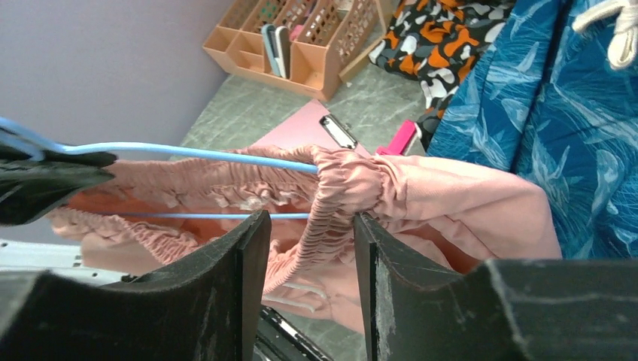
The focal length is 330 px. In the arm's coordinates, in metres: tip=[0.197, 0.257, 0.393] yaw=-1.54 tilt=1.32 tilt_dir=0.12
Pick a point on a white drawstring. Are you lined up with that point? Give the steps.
White drawstring: at (621, 52)
Where the gripper would land if lowered straight down: (325, 229)
Offset right in the image ≈ 0.191 m
Offset up in the image ≈ 0.131 m
Image right, in the arm's axes = (cos(yaw), sin(yaw)) = (cos(-1.54), sin(-1.54)) = (0.031, -1.000)
Image up, in the arm's axes = (-sin(yaw), cos(yaw)) = (1.000, 0.031)
Move = offset right × image right + offset up × image up = 0.191 × (0.031, -1.000) + 0.131 × (1.000, 0.031) = (0.137, -0.187) m
New position = tip + move = (0.197, 0.257) + (0.137, -0.187) = (0.334, 0.070) m
Length of the move = √(0.137² + (-0.187)²) = 0.232 m
Lined up (within 0.02 m)? 0.232 ≥ 0.02, so no
